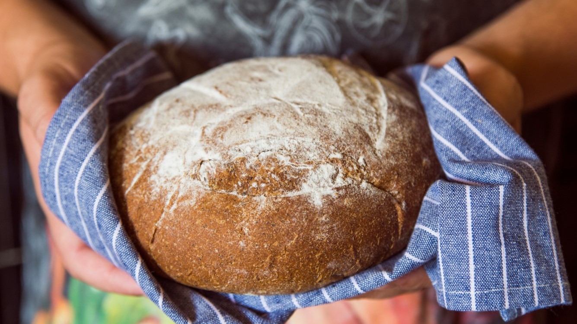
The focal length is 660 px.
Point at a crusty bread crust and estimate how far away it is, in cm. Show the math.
Pixel: (273, 175)
Opposite edges: (116, 194), (432, 155)
Size in pixels = √((432 − 116)² + (194 − 155)²) = 318 px
Physical size ≈ 22.0 cm
Depth = focal length × physical size ÷ size in pixels = 660 × 22.0 ÷ 318 = 45.7 cm
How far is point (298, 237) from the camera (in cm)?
43.8
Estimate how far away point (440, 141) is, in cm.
48.5
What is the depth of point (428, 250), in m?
0.448
